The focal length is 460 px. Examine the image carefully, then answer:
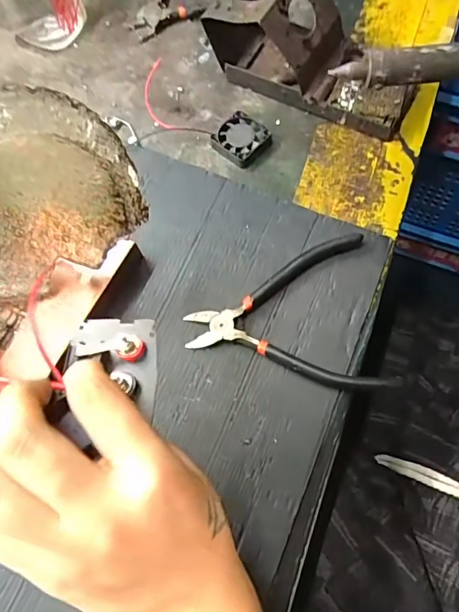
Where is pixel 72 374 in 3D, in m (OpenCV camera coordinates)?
(-0.072, 0.032, 0.213)

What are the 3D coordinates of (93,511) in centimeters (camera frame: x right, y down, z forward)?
(-5.4, 8.2, 17.8)

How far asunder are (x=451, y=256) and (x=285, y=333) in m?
0.67

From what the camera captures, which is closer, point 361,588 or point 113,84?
point 361,588

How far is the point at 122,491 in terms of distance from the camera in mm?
184

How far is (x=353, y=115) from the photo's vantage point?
1.301 ft

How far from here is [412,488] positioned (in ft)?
1.24

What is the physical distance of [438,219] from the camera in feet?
2.64

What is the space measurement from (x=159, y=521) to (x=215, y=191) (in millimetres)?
279

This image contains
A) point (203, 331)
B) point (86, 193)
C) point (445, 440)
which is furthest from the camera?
point (445, 440)

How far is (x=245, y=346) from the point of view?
1.108ft

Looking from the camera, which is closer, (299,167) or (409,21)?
(299,167)

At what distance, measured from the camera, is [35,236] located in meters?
0.33

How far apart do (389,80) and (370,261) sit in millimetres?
127

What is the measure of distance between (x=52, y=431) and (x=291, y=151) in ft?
1.03

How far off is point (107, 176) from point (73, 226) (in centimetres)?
5.5

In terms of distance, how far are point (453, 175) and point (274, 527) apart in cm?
62.2

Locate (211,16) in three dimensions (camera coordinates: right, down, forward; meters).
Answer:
(-0.013, -0.230, 0.389)

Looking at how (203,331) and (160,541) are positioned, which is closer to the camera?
(160,541)

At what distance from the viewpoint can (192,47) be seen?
462mm

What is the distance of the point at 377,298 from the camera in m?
0.35

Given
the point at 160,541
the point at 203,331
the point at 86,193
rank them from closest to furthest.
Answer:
the point at 160,541
the point at 86,193
the point at 203,331

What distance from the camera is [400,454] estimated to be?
410 millimetres
